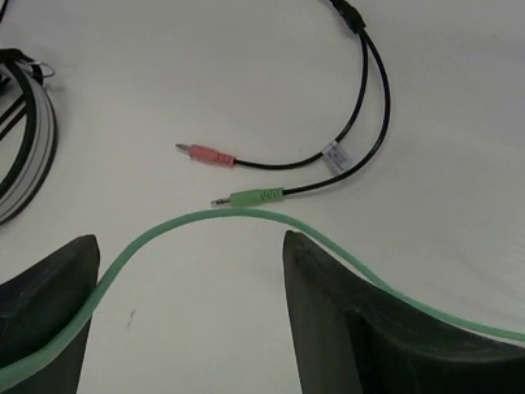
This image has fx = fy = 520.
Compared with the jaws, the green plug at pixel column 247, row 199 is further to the right in the image.
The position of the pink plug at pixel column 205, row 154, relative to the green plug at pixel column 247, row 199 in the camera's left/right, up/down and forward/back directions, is 0.02 m to the left, 0.03 m up and 0.03 m forward.
